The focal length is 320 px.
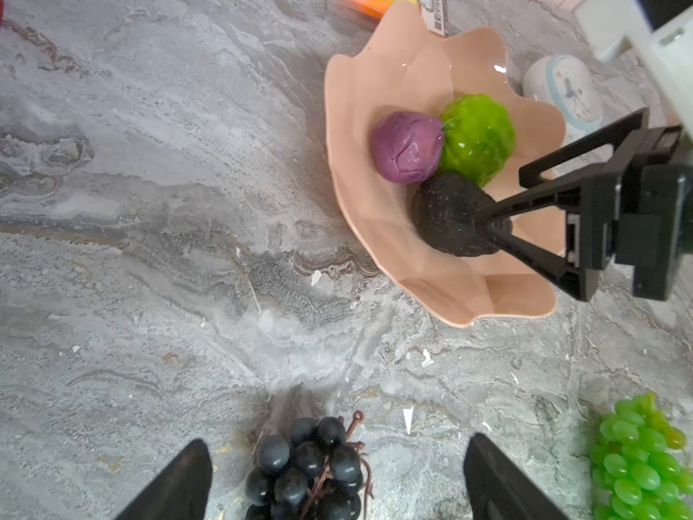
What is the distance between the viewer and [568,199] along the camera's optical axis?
6.69 inches

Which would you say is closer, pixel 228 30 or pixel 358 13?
pixel 228 30

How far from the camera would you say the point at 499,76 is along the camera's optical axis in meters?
0.31

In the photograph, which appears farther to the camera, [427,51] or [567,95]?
[567,95]

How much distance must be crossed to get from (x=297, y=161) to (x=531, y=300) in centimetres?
21.7

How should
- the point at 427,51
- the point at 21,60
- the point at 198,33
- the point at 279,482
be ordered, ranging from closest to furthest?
the point at 279,482 → the point at 21,60 → the point at 198,33 → the point at 427,51

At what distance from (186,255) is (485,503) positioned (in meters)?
0.21

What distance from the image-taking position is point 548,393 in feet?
1.08

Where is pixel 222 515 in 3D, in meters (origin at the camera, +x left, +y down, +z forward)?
(0.079, 0.153, 0.199)

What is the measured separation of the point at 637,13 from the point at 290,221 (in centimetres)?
21.7

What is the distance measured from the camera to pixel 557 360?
1.125ft

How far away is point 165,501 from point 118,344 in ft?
0.55

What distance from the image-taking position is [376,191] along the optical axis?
0.915ft

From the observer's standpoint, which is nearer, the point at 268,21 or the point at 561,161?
the point at 561,161

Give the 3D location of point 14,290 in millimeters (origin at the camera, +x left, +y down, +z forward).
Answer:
(196, 17, 184)

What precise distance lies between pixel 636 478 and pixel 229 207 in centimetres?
40.5

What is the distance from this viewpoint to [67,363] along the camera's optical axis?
0.610 ft

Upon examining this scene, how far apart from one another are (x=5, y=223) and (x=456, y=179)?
1.000ft

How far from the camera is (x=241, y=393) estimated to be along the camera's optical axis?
0.22 meters

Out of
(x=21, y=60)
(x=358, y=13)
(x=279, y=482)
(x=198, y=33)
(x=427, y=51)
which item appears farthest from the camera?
(x=358, y=13)

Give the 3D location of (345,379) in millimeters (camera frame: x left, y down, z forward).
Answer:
(1, 87, 250)

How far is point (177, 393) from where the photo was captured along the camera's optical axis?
204 mm

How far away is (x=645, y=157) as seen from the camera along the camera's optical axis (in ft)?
0.52
